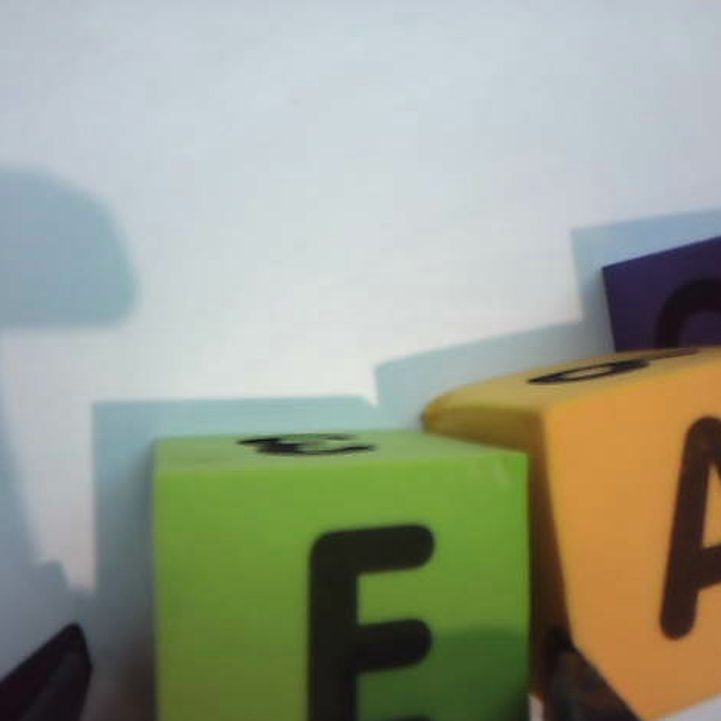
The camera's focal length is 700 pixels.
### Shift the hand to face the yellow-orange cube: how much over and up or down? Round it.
5 centimeters to the right and 1 centimeter up should do it.

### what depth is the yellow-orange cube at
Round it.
Estimated at 10 centimeters.

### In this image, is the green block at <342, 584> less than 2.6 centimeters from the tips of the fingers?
Yep.

